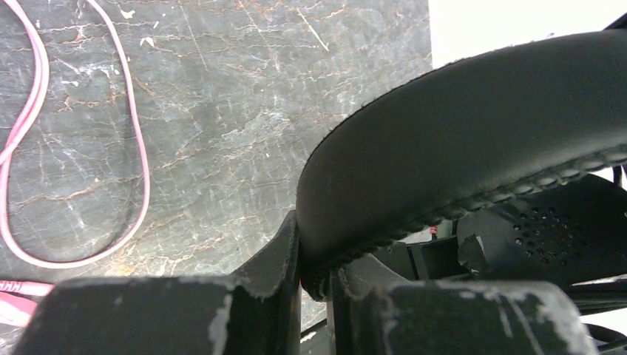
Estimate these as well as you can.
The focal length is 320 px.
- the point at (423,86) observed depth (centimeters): 7.6
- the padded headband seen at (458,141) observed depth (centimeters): 6.7
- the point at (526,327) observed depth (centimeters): 3.1
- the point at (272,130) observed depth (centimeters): 37.6
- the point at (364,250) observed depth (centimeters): 7.8
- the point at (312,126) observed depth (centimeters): 42.4
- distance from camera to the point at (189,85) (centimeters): 30.6
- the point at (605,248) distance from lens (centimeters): 15.5
